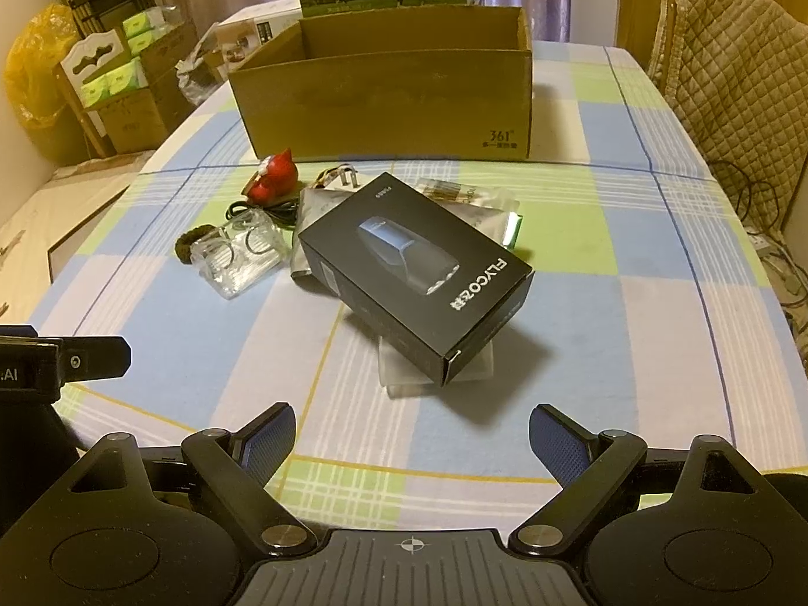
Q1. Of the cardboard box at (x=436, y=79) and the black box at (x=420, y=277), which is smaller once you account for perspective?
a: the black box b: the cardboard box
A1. a

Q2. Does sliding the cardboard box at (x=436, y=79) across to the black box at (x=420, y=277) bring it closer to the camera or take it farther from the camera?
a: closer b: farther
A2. a

